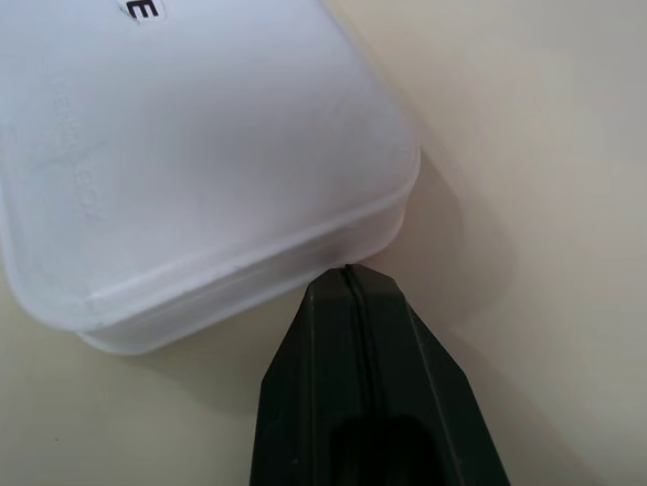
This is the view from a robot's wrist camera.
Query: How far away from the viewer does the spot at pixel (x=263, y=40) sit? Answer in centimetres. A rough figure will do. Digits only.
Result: 10
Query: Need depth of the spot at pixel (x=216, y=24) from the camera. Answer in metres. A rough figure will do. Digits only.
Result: 0.10
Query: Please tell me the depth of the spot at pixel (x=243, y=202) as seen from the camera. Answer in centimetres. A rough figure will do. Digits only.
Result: 8
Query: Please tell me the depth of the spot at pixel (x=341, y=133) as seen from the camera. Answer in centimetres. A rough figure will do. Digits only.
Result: 9
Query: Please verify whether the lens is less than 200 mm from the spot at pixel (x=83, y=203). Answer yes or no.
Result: Yes
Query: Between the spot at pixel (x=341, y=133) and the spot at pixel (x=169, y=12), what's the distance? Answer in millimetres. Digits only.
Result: 55
